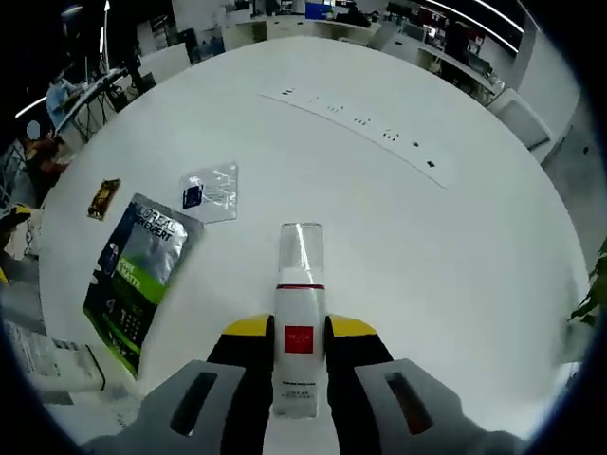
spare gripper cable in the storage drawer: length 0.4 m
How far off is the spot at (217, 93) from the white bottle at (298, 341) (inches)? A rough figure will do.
15 in

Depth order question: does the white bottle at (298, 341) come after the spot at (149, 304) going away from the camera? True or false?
false

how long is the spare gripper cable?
0.4 m

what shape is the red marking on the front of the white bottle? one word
square

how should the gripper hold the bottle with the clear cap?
by the body, gently, not the cap

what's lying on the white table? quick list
bottle, foil pouch, clear packet, small gold-brown wrapper, white strip

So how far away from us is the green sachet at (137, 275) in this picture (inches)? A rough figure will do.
About 5 in from the camera.

